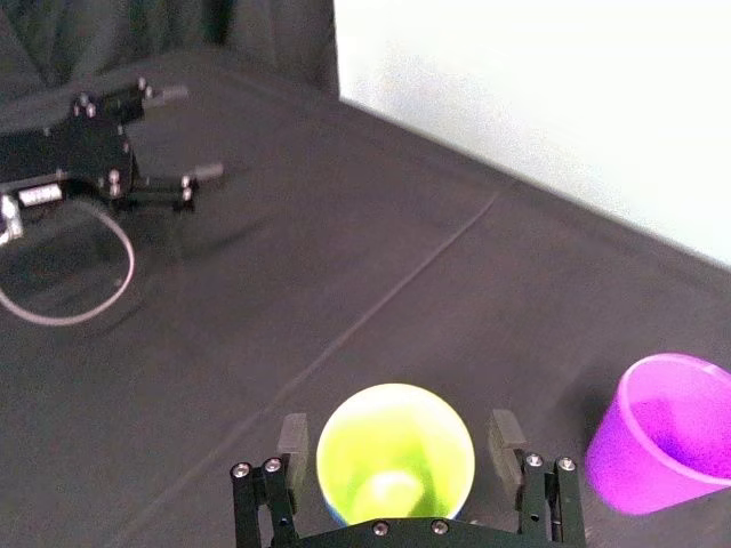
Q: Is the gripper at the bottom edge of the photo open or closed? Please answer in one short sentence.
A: The gripper is open.
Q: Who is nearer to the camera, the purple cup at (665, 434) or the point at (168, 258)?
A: The closer one is the purple cup at (665, 434).
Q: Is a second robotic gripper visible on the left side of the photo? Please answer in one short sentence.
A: Yes, a second robotic gripper is visible on the left side.
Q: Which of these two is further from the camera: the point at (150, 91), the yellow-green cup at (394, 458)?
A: I'd go with the point at (150, 91).
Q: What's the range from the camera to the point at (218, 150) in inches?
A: Close to 20.2 inches.
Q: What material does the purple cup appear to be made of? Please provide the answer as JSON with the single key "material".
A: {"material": "plastic"}
